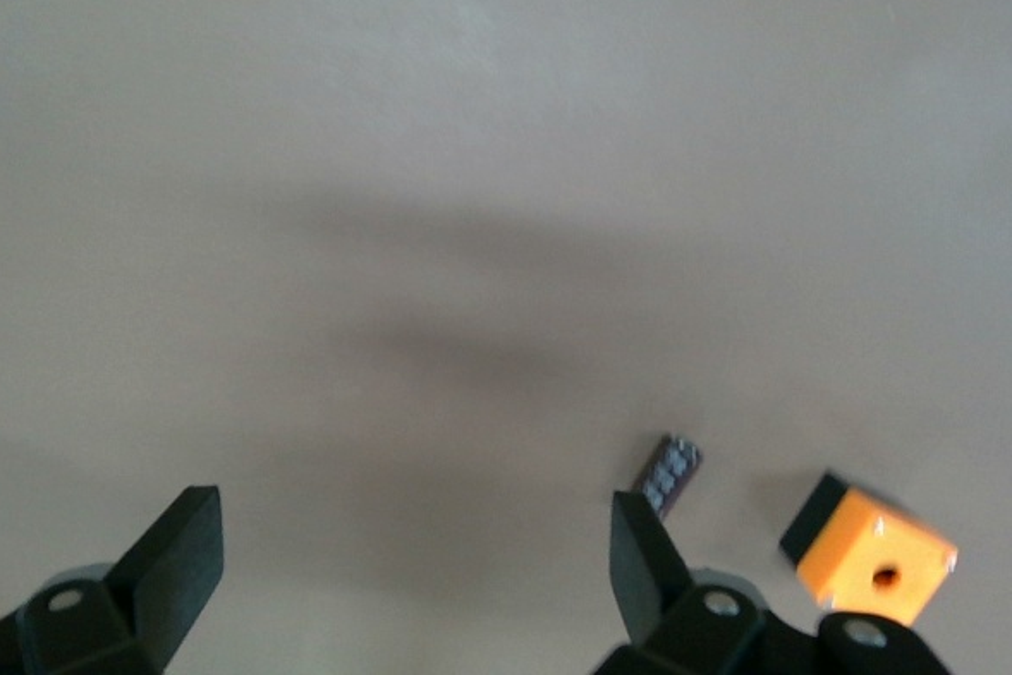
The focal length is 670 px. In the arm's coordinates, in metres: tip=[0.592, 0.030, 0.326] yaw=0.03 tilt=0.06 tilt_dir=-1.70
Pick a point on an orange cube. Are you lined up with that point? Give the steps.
Orange cube: pixel (868, 555)
Spot straight below the gripper: (451, 270)
Error right in the picture ≈ 0.291 m
Error up in the picture ≈ -0.198 m
Picture right, in the arm's axes = (cos(yaw), sin(yaw)) = (cos(0.03), sin(0.03)) = (1.000, 0.030)
Picture up, in the arm's axes = (-sin(yaw), cos(yaw)) = (-0.030, 1.000)
Move = error right × picture right + error up × picture up = 0.291 × (1.000, 0.030) + (-0.198) × (-0.030, 1.000) = (0.297, -0.189) m
Goal = tip + move = (0.592, 0.030) + (0.297, -0.189) = (0.889, -0.159) m
Distance to move = √(0.297² + (-0.189)²) = 0.352 m
Lined up (within 0.02 m)? 0.352 ≥ 0.02, so no
